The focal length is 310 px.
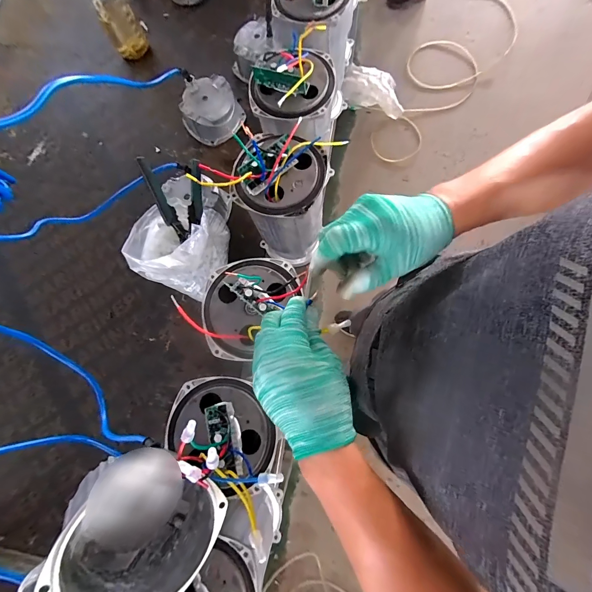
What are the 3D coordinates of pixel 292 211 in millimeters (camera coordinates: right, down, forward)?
(-5, -119, 434)

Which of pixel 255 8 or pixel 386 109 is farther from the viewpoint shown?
pixel 386 109

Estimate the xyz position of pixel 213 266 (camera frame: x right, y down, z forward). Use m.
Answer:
(-0.160, -0.056, 0.597)

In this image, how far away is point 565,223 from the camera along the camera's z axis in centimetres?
19.7

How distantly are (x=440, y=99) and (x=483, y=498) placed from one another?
205.4cm

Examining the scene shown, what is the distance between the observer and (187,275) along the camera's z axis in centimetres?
59.3

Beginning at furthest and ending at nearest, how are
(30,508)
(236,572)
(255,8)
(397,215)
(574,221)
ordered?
1. (255,8)
2. (30,508)
3. (236,572)
4. (397,215)
5. (574,221)

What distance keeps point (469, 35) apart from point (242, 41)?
5.816 ft

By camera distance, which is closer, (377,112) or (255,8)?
(255,8)

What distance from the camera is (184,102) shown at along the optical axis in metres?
0.69

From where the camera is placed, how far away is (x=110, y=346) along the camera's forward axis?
642mm

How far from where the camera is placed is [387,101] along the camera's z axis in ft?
5.14

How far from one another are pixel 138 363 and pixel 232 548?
400 millimetres

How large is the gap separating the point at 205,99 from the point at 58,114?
426 mm

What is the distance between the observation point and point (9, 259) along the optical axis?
72.3 cm

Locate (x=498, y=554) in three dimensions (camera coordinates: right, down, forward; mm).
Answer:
(116, 149, 178)

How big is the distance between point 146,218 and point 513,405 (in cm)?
59.5

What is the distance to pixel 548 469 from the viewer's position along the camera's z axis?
164 millimetres

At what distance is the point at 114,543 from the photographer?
321 mm

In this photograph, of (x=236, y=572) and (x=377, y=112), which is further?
(x=377, y=112)

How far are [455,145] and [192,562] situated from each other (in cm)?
199.0

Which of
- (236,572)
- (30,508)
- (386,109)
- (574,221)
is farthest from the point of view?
(386,109)

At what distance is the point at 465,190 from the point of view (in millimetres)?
315
